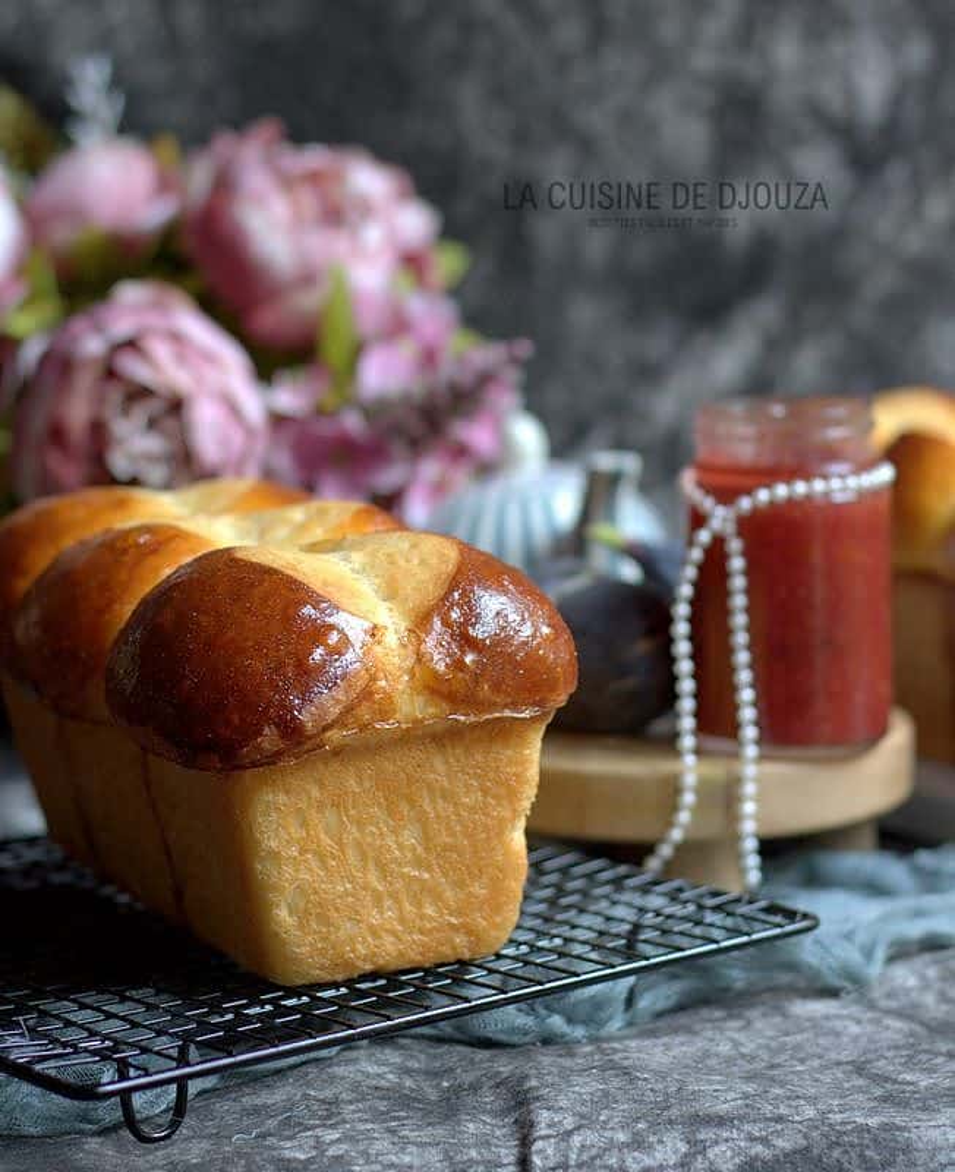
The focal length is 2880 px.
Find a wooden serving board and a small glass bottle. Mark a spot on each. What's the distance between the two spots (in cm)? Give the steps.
Wooden serving board: at (708, 853), depth ≈ 93.3 cm
Small glass bottle: at (796, 575), depth ≈ 91.4 cm
Offset in the image plane ≈ 9.4 cm
Depth offset = 93.3 - 91.4 = 1.9 cm
Total distance = sqrt(offset in the image plane^2 + depth offset^2) = sqrt(9.4^2 + 1.9^2) = 9.6 cm
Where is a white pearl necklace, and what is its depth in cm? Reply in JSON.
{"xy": [737, 648], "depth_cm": 91.7}
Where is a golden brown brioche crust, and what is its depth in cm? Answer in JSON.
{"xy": [331, 651], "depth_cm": 76.9}
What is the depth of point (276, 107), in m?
1.362
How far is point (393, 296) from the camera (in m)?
1.153
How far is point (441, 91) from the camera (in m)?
1.370
